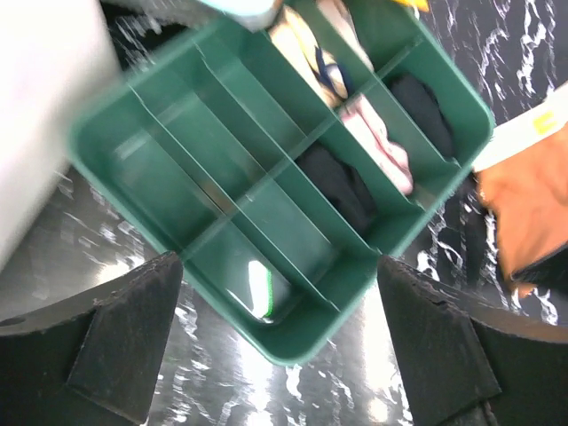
- Compute the depth of the spot at pixel x=205, y=233 in camera coordinates. Use a full sentence.
- The camera depth at the spot at pixel x=205, y=233 is 12.6 inches.
- Compute the depth of the spot at pixel x=323, y=70 in camera coordinates. Use a full sentence.
- The camera depth at the spot at pixel x=323, y=70 is 13.3 inches.
- Compute the depth of the spot at pixel x=417, y=90 in camera coordinates. Use a full sentence.
- The camera depth at the spot at pixel x=417, y=90 is 12.9 inches.
- Compute the depth of the spot at pixel x=513, y=49 in camera coordinates. Use a full sentence.
- The camera depth at the spot at pixel x=513, y=49 is 18.4 inches.
- Compute the depth of the spot at pixel x=323, y=312 in camera coordinates. Use a full sentence.
- The camera depth at the spot at pixel x=323, y=312 is 11.3 inches.
